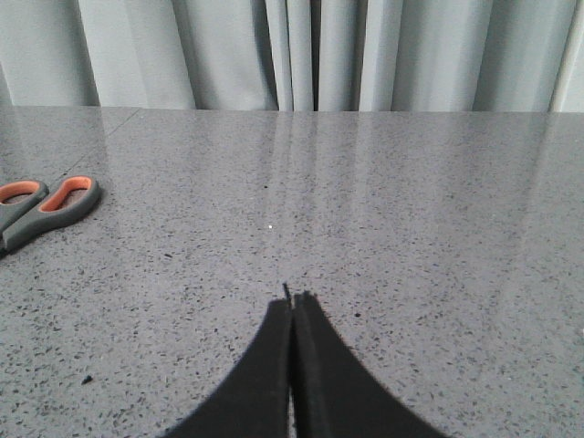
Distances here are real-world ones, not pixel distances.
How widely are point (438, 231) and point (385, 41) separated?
1.200ft

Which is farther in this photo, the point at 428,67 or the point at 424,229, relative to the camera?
the point at 428,67

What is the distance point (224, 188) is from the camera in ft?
1.25

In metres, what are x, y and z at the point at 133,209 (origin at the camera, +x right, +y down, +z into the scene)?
(-0.124, 0.000, 0.345)

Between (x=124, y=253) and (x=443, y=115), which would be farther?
(x=443, y=115)

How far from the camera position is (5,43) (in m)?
0.58

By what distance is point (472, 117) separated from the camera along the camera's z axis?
592 mm

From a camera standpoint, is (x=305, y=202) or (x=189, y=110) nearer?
(x=305, y=202)

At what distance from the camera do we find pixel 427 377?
0.20 meters

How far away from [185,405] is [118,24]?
1.753 ft

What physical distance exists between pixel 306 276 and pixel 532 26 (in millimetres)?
522

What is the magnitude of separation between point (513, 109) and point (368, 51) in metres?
0.23

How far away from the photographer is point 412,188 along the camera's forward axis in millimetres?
387

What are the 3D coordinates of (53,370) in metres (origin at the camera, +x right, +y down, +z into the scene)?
(-0.109, 0.073, 0.203)

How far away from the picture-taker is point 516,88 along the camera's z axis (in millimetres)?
628

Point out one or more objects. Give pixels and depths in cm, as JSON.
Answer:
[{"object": "worktop", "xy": [430, 228], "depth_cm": 32.2}, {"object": "curtain", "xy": [228, 51], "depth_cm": 62.6}]

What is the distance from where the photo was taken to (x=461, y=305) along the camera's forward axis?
247 mm

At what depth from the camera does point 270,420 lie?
2.53 inches
